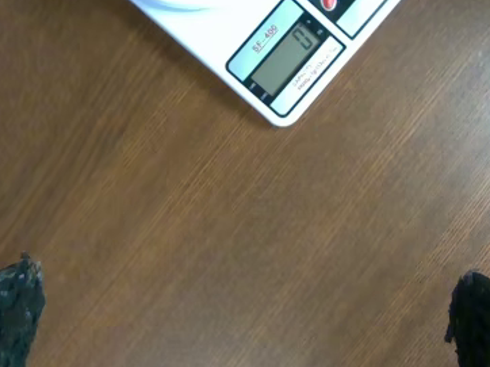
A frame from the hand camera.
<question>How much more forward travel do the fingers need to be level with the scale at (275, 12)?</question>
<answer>approximately 23.9 cm</answer>
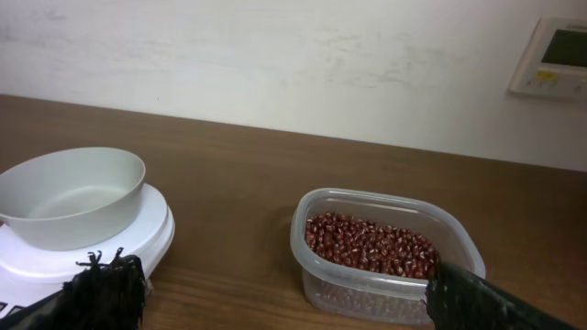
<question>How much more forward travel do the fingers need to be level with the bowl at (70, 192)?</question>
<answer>approximately 20.0 cm</answer>
